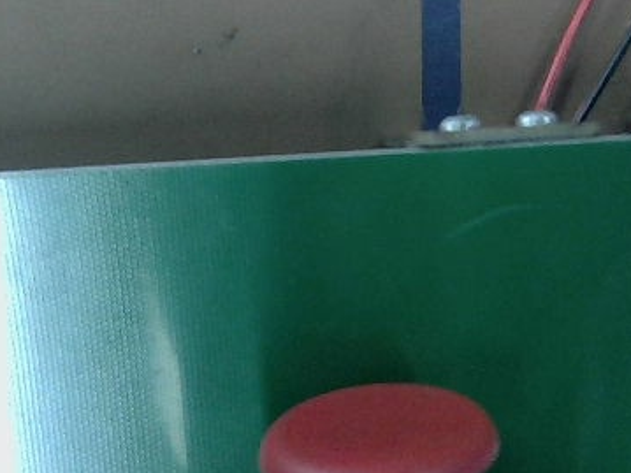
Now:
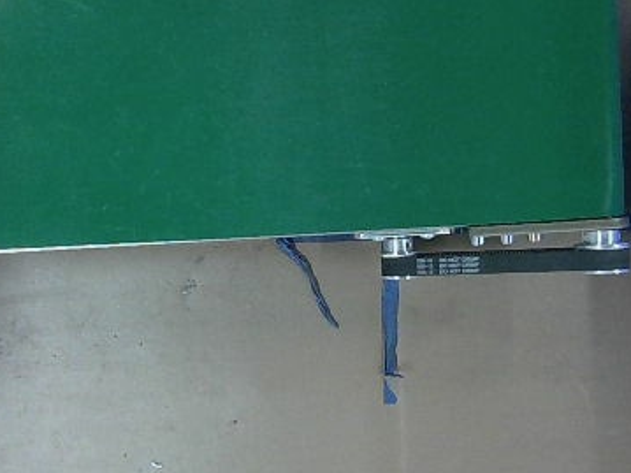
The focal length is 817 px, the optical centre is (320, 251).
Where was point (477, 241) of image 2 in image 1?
out of view
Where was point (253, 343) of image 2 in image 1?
out of view
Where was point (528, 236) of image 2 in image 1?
out of view
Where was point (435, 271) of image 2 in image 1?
out of view
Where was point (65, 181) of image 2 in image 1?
out of view
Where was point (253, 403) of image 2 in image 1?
out of view
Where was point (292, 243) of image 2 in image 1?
out of view
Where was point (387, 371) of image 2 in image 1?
out of view
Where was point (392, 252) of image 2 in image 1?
out of view
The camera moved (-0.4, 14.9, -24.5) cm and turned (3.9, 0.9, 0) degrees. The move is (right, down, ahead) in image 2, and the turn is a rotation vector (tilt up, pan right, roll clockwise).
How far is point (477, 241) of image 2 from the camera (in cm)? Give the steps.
Match in image 1: out of view, so can't triangulate
Estimated depth ≈ 40.5 cm
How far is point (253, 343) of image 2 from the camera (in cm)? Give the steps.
Match in image 1: out of view, so can't triangulate
Estimated depth ≈ 48.0 cm
